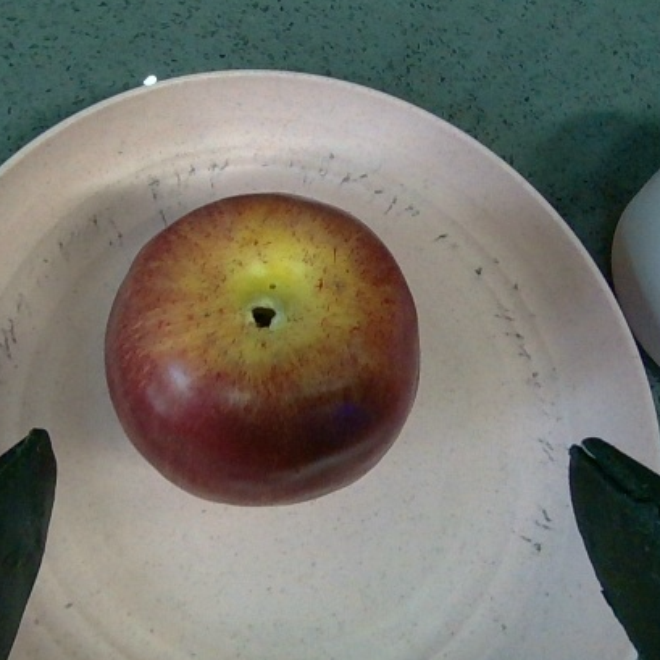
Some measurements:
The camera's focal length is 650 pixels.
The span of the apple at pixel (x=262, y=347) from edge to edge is 71 millimetres.
